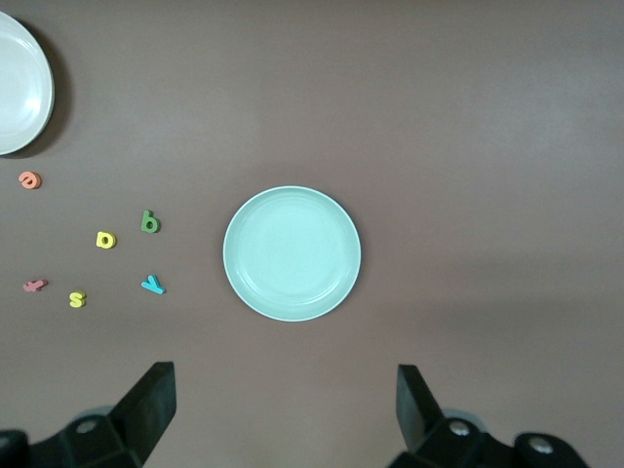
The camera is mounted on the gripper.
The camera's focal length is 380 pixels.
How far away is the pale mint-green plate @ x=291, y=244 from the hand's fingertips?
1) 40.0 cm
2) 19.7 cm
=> 1
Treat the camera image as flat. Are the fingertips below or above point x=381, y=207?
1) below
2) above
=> 1
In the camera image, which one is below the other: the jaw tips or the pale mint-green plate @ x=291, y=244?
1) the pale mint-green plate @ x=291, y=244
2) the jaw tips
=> 2
